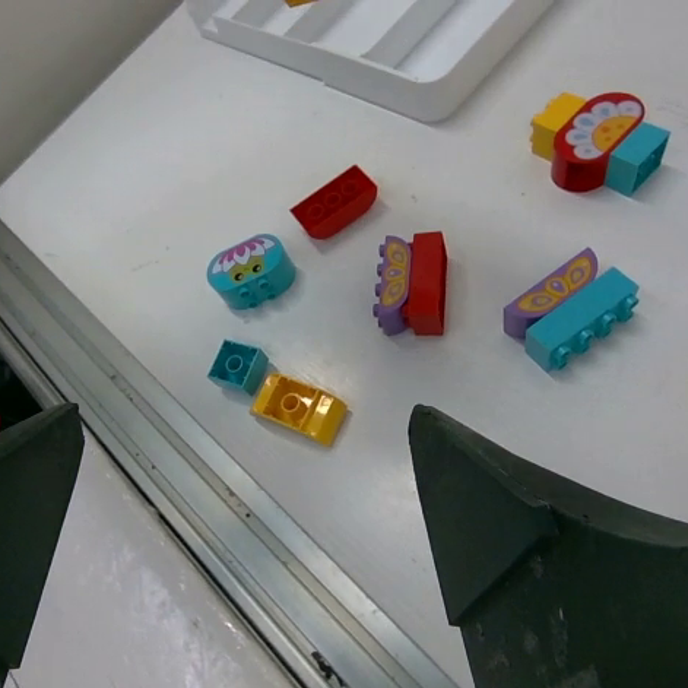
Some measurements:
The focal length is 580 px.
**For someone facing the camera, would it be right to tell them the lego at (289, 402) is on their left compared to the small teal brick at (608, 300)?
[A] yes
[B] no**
B

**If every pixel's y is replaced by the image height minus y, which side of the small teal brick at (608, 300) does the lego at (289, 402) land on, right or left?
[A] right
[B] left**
B

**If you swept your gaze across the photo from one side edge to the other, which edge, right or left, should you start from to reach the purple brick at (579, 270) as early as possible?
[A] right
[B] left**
A

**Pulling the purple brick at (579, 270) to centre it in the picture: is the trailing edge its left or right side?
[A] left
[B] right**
B

